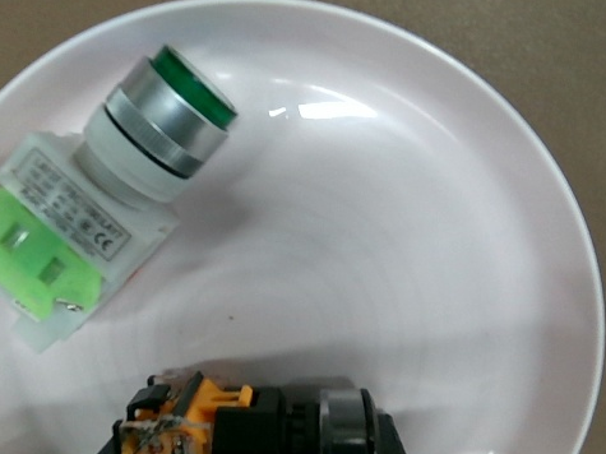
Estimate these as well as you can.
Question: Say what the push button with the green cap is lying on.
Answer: A white plate

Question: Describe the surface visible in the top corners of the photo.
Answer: It is a plain brown surface.

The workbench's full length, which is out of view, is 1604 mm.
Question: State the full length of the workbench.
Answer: The workbench is 1604 mm long.

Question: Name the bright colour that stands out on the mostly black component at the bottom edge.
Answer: Orange

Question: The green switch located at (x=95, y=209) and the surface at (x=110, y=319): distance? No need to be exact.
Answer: Straight line: 46 millimeters.

